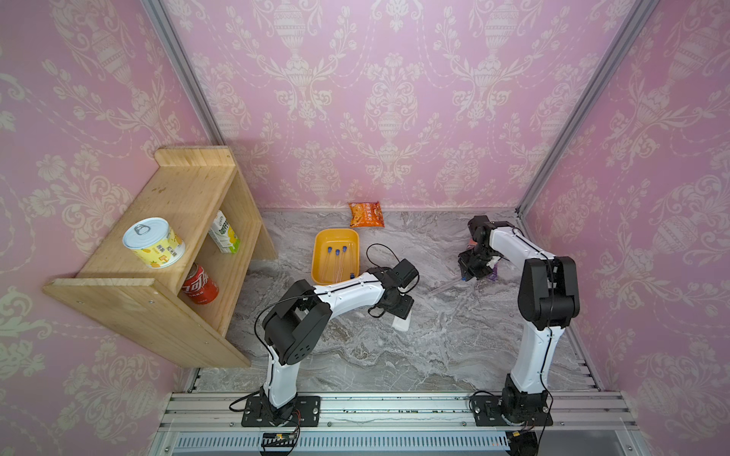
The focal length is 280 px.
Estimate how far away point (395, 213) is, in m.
1.23
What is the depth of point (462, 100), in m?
0.89
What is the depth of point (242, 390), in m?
0.79
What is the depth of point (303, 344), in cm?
49.2
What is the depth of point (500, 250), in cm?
70.6
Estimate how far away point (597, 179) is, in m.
0.87
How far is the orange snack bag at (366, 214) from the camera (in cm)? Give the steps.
Edges: (350, 215), (382, 214)
Real span ≈ 13.9 cm
Span in pixels = sqrt((382 - 350)^2 + (215 - 214)^2) = 32 px
Distance = focal length * real span / span in pixels = 280 * 13.9 / 32 = 121.6 cm
